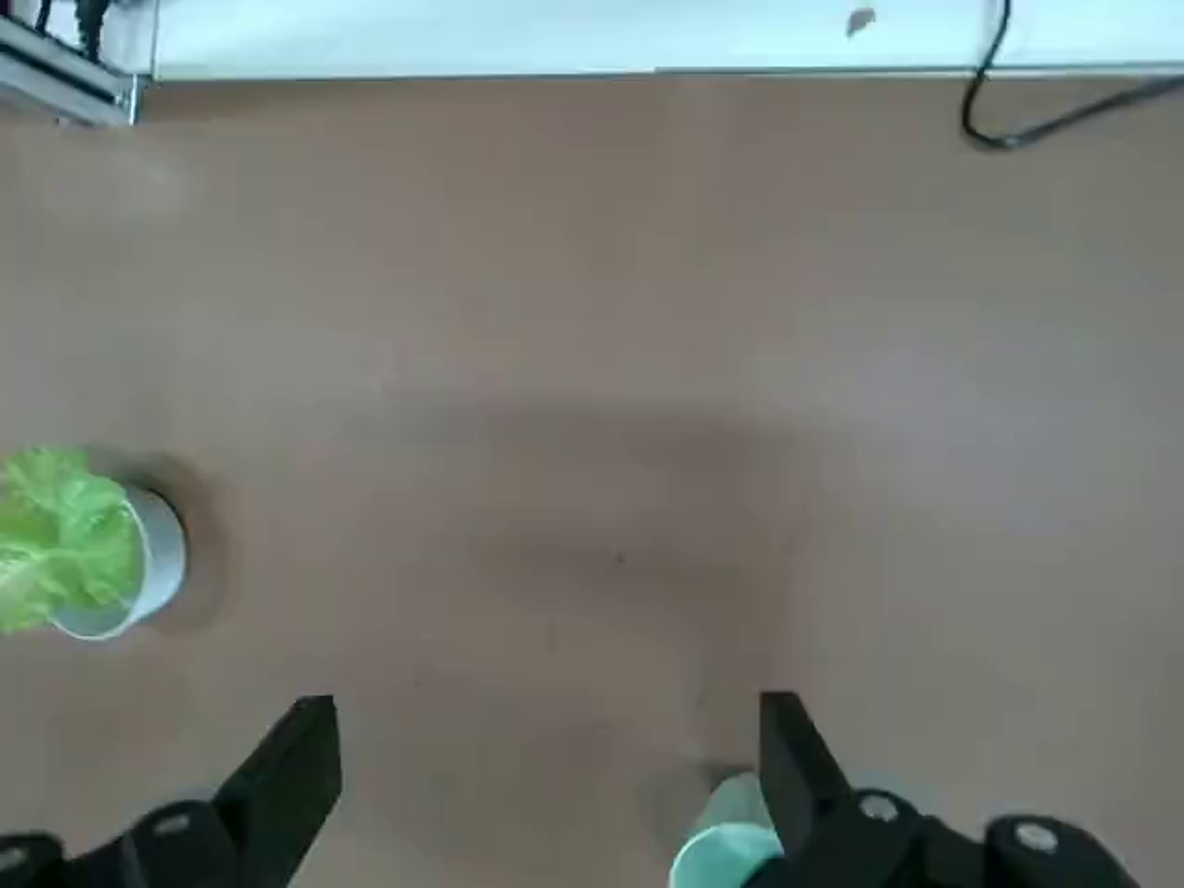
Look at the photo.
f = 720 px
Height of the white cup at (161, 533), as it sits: 4 centimeters
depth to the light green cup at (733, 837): 42 centimeters
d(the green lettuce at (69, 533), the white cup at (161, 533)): 7 centimeters
